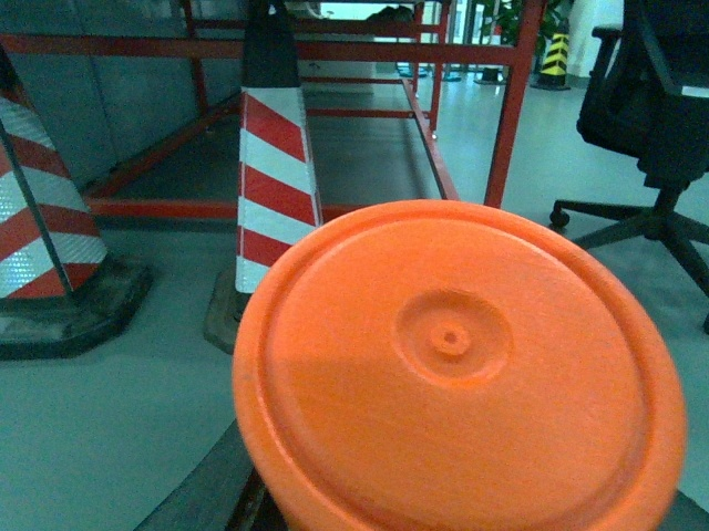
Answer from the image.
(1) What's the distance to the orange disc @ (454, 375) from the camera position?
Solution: It's 6.5 cm away.
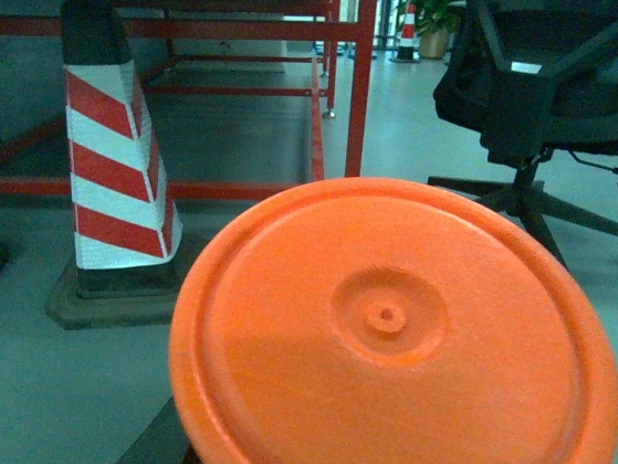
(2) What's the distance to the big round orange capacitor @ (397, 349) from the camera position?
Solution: It's 6.4 cm away.
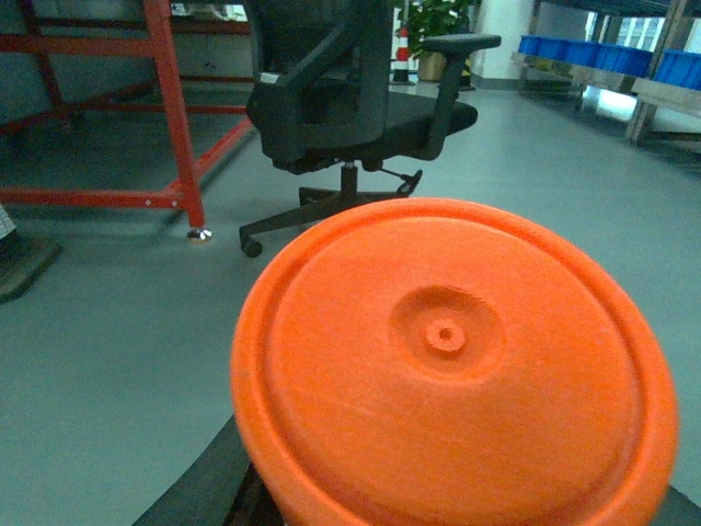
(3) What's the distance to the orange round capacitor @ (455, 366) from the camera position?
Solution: It's 6.5 cm away.
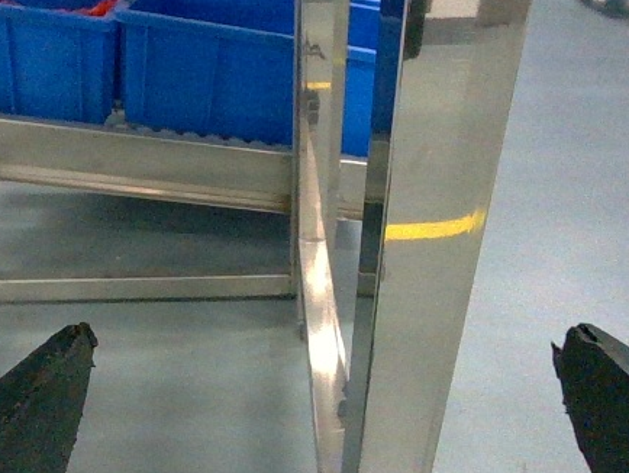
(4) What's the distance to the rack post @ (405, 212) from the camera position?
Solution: It's 21.3 cm away.
